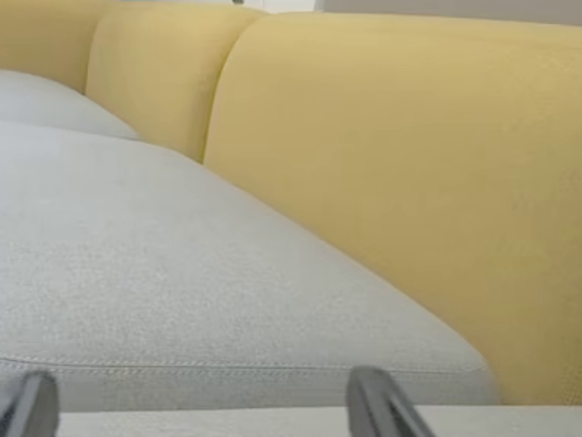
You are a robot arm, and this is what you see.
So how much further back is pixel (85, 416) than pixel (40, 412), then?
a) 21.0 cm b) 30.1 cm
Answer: b
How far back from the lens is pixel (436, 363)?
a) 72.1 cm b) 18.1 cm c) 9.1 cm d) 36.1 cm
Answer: a
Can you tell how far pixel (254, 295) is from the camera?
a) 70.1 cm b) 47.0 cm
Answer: a
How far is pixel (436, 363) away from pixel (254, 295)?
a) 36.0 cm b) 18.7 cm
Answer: b
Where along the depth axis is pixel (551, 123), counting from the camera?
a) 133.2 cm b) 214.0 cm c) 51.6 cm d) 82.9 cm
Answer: d
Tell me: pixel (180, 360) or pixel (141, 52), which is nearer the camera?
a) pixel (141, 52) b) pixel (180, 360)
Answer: b
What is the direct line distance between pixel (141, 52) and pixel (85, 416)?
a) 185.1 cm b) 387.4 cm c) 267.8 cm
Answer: a
